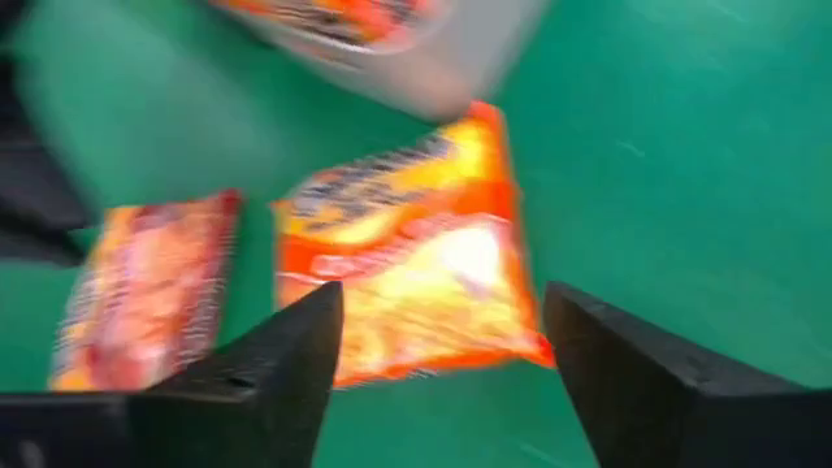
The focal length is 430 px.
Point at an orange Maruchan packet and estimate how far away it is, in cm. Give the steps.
Position in the image: (397, 222)
Edge pixels: (276, 285), (519, 233)
Size in pixels = sqrt((519 - 276)^2 + (285 - 233)^2) = 249 px
Physical size ≈ 11.5 cm
Depth = focal length * physical size / size in pixels = 430 * 11.5 / 249 = 19.9 cm
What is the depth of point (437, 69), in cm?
17.8
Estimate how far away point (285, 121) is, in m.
0.277
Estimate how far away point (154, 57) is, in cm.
35.7
